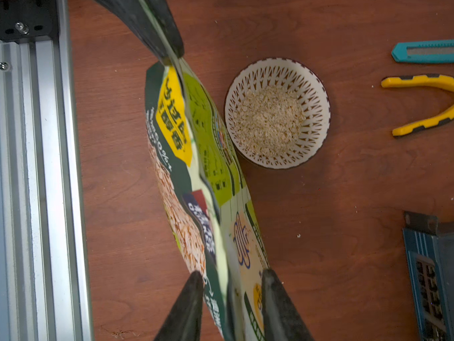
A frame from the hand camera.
The alignment correction needed for the white lattice bowl at (280, 72) in the end effector's frame is 51 mm to the right and 54 mm up.
